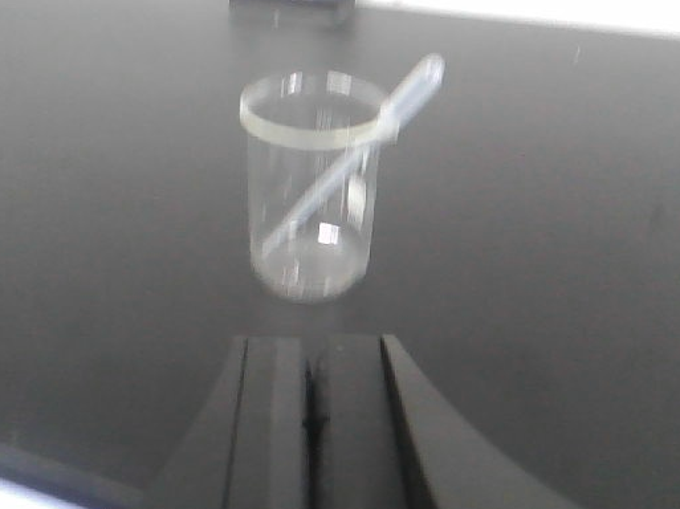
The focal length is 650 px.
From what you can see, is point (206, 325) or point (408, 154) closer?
point (206, 325)

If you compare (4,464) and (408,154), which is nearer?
(4,464)

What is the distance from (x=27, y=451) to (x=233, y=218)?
18.7 centimetres

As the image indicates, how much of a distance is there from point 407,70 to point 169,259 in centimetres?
36.9

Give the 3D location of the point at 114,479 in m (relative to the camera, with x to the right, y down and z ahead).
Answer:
(-0.086, 0.086, 0.255)

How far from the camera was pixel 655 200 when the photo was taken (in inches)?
17.97

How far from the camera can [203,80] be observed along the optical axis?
0.594m

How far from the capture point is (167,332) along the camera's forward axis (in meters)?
0.323

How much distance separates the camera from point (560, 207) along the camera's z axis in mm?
444

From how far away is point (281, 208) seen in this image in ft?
1.098

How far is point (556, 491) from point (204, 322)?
0.174 meters

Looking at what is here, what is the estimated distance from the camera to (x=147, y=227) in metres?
0.395

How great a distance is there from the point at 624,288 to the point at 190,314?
0.785 feet

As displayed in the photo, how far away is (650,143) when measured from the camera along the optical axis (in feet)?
1.737

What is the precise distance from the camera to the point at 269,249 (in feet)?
1.148

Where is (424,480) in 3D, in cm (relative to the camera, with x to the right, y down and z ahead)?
(1.0, 2.8, 8.3)

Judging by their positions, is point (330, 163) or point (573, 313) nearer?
point (330, 163)

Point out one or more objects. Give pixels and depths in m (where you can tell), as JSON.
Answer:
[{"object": "clear glass beaker", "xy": [310, 186]}, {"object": "translucent dropper pipette", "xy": [370, 146], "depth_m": 0.324}]
